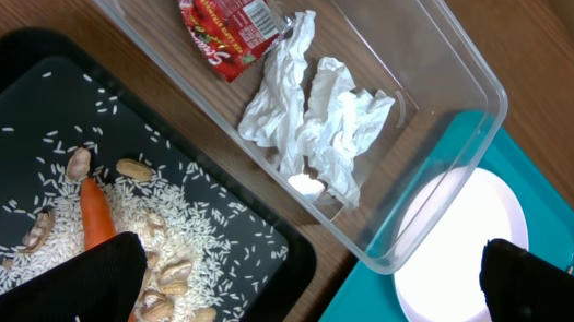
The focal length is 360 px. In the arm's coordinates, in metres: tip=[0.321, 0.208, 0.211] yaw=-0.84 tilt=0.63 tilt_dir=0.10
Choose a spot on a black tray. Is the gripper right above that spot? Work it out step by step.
Black tray: at (4, 85)
Where the gripper would land: (209, 176)
Error right in the image: about -0.139 m
Error up in the image: about 0.067 m
Image right, in the arm's axes = (cos(yaw), sin(yaw)) = (cos(-0.84), sin(-0.84)) = (0.667, -0.745)
Image up, in the arm's axes = (-sin(yaw), cos(yaw)) = (0.745, 0.667)
Move = error right * image right + error up * image up = -0.139 * (0.667, -0.745) + 0.067 * (0.745, 0.667) = (-0.043, 0.148) m
Target = tip + move = (0.321, 0.208) + (-0.043, 0.148) = (0.278, 0.356) m
Length of the move = sqrt((-0.043)^2 + 0.148^2) = 0.154 m
Lined up (within 0.02 m)? 0.154 >= 0.02, so no
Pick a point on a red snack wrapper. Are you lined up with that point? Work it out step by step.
Red snack wrapper: at (226, 12)
Where the gripper would land: (209, 176)
Error right in the image: about 0.008 m
Error up in the image: about 0.131 m
Image right, in the arm's axes = (cos(yaw), sin(yaw)) = (cos(-0.84), sin(-0.84)) = (0.667, -0.745)
Image up, in the arm's axes = (-sin(yaw), cos(yaw)) = (0.745, 0.667)
Move = error right * image right + error up * image up = 0.008 * (0.667, -0.745) + 0.131 * (0.745, 0.667) = (0.103, 0.081) m
Target = tip + move = (0.321, 0.208) + (0.103, 0.081) = (0.424, 0.289) m
Length of the move = sqrt(0.103^2 + 0.081^2) = 0.131 m
Lined up (within 0.02 m)? 0.131 >= 0.02, so no
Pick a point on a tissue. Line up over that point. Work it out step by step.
Tissue: at (272, 119)
Where the gripper would land: (209, 176)
Error right in the image: about 0.048 m
Error up in the image: about 0.049 m
Image right, in the arm's axes = (cos(yaw), sin(yaw)) = (cos(-0.84), sin(-0.84)) = (0.667, -0.745)
Image up, in the arm's axes = (-sin(yaw), cos(yaw)) = (0.745, 0.667)
Move = error right * image right + error up * image up = 0.048 * (0.667, -0.745) + 0.049 * (0.745, 0.667) = (0.069, -0.003) m
Target = tip + move = (0.321, 0.208) + (0.069, -0.003) = (0.390, 0.205) m
Length of the move = sqrt(0.069^2 + (-0.003)^2) = 0.069 m
Already lined up (within 0.02 m)? 0.069 >= 0.02, so no
